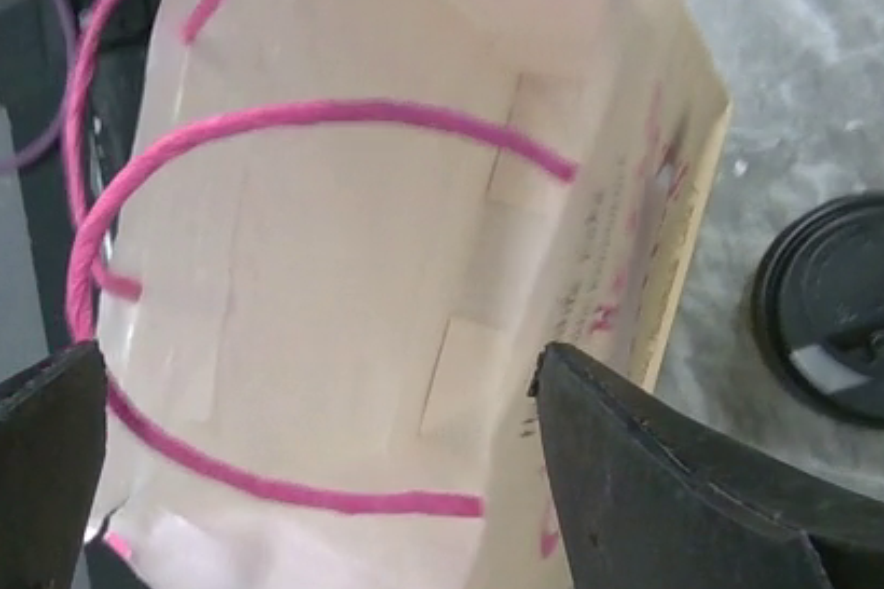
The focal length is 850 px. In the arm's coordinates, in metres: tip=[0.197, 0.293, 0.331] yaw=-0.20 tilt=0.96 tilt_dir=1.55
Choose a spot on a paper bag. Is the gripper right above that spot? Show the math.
Paper bag: at (341, 322)
Where the gripper would land: (491, 324)
Error right in the image ~ -0.053 m
Error up in the image ~ 0.003 m
Image right, in the arm's axes = (cos(yaw), sin(yaw)) = (cos(-0.20), sin(-0.20)) = (0.980, -0.199)
Image up, in the arm's axes = (-sin(yaw), cos(yaw)) = (0.199, 0.980)
Move = error right * image right + error up * image up = -0.053 * (0.980, -0.199) + 0.003 * (0.199, 0.980) = (-0.051, 0.013) m
Target = tip + move = (0.197, 0.293) + (-0.051, 0.013) = (0.146, 0.306) m
Length of the move = sqrt((-0.051)**2 + 0.013**2) = 0.053 m
Lined up (within 0.02 m)? 0.053 >= 0.02, so no
